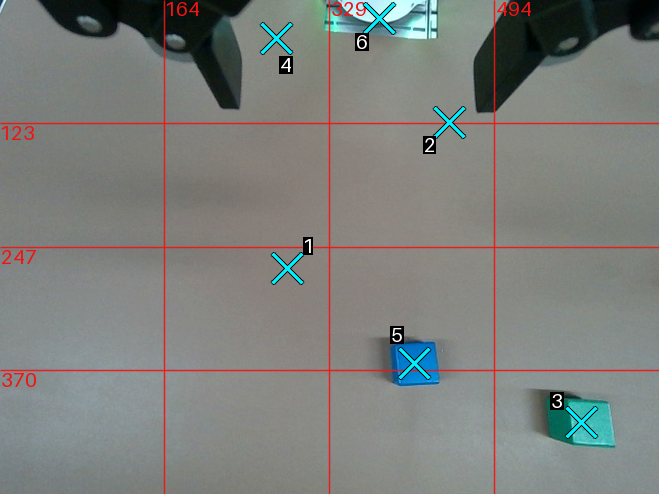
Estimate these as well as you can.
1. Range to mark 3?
0.461 m
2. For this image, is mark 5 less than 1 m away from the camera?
yep
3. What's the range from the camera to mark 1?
0.566 m
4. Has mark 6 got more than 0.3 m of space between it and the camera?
yep
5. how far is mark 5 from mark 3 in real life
0.202 m
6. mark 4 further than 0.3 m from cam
yep
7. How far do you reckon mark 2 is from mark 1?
0.347 m
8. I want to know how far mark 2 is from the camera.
0.637 m
